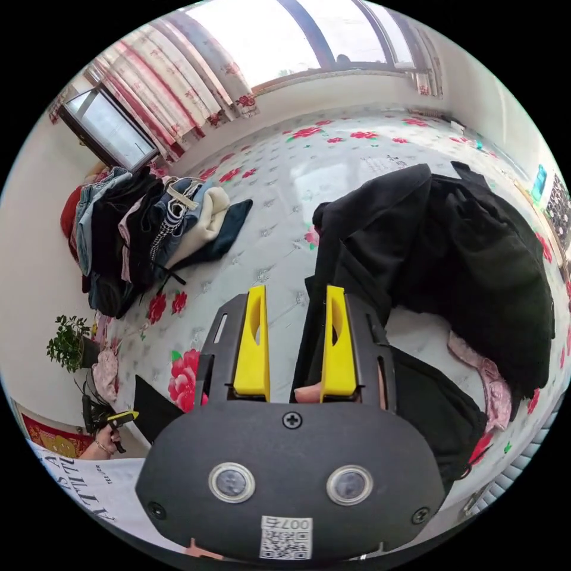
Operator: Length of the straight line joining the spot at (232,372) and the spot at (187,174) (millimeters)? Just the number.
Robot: 1870
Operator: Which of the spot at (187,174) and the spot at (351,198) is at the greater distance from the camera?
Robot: spot at (187,174)
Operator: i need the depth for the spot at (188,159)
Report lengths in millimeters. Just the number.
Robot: 1138
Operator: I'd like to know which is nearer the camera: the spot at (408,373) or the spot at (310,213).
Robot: spot at (408,373)
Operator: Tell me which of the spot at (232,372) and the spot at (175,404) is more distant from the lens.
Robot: spot at (175,404)
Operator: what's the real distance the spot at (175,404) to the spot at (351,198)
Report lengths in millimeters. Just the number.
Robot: 629
